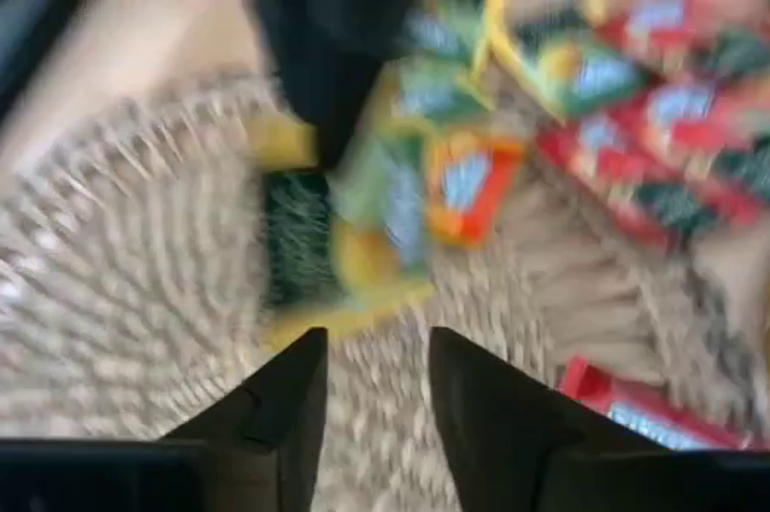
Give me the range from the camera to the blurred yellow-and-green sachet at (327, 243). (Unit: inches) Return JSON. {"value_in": 8.5}
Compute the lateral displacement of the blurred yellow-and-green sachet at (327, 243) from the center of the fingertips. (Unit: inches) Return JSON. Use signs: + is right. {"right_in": -0.5}
